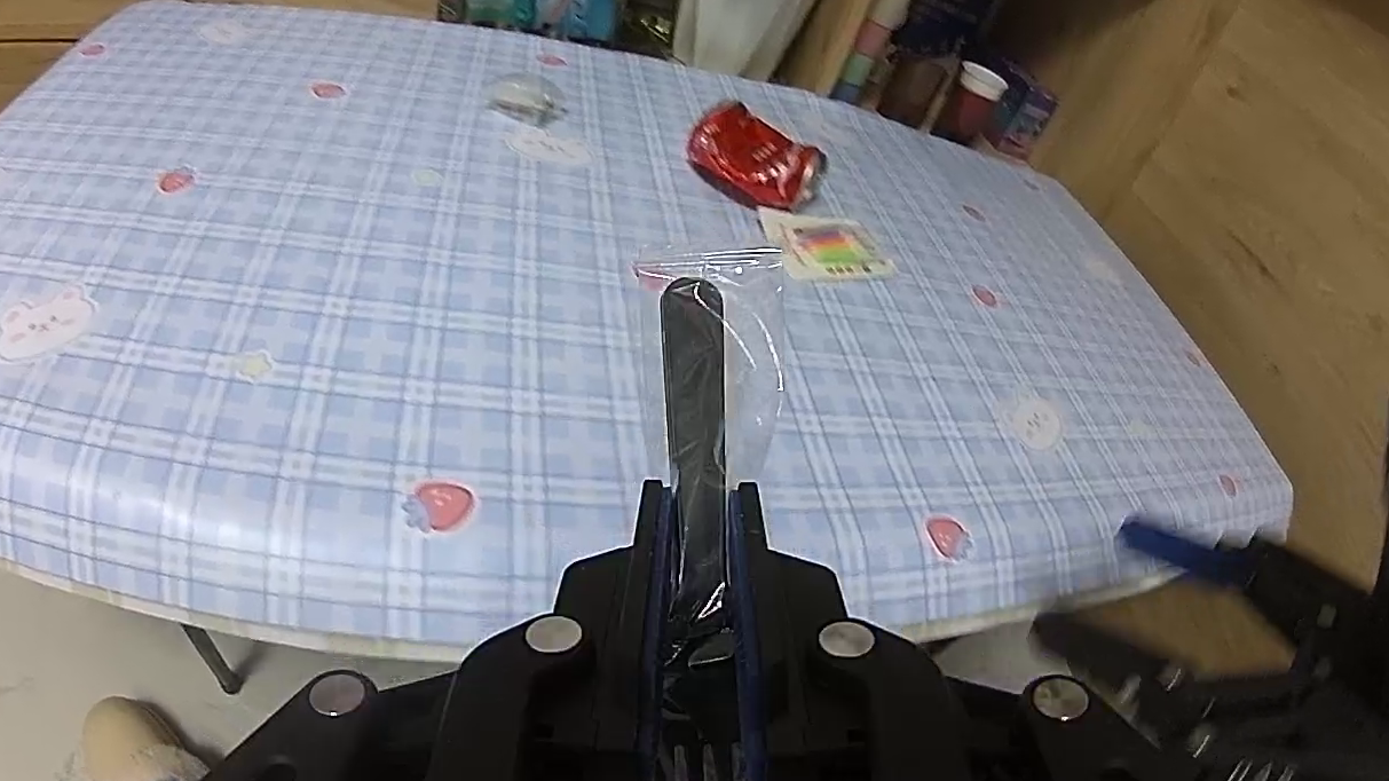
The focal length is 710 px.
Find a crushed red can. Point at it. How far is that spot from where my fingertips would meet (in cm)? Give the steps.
Where the fingertips would meet: pixel (693, 503), depth ≈ 13.1 cm
Crushed red can: pixel (759, 165), depth ≈ 51.6 cm
Ahead = object depth - fingertip depth = 51.6 - 13.1 = 38.5 cm
Right of the fingertips ≈ 4.9 cm
Down from the fingertips ≈ -15.0 cm
Total distance = √(ahead² + right² + down²) = √(38.5² + 4.9² + (-15.0)²) = 41.6 cm
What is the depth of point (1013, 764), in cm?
6.2
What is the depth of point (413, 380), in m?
0.317
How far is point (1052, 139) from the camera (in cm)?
93.4
